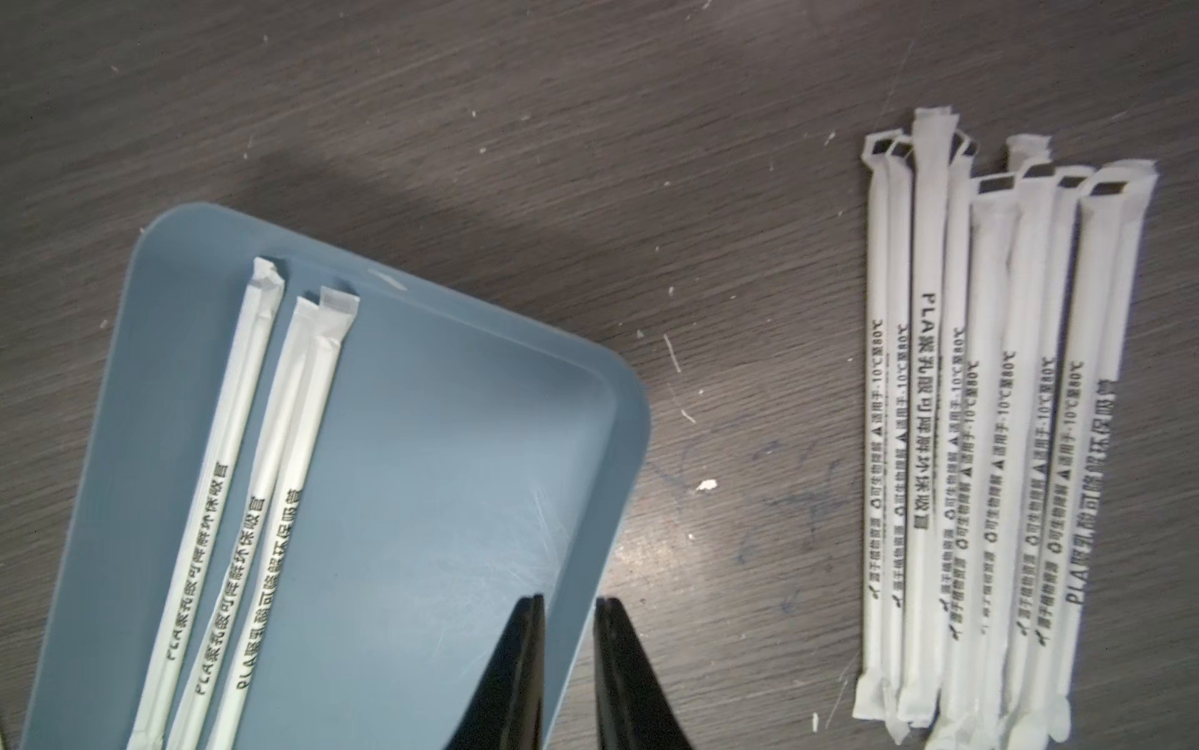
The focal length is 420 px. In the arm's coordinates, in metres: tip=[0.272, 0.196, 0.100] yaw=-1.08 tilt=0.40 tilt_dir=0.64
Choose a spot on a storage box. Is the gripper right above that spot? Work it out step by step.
Storage box: pixel (421, 455)
Where the gripper would land: (598, 491)
Offset right in the picture ≈ -0.077 m
Offset up in the picture ≈ 0.014 m
Picture right, in the arm's axes = (cos(yaw), sin(yaw)) = (cos(-1.08), sin(-1.08)) = (0.471, -0.882)
Picture up, in the arm's axes = (-sin(yaw), cos(yaw)) = (0.882, 0.471)
Move = offset right × picture right + offset up × picture up = -0.077 × (0.471, -0.882) + 0.014 × (0.882, 0.471) = (-0.024, 0.075) m
Target = tip + move = (0.272, 0.196) + (-0.024, 0.075) = (0.248, 0.271) m
Length of the move = √((-0.024)² + 0.075²) = 0.079 m
Lined up (within 0.02 m)? 0.079 ≥ 0.02, so no
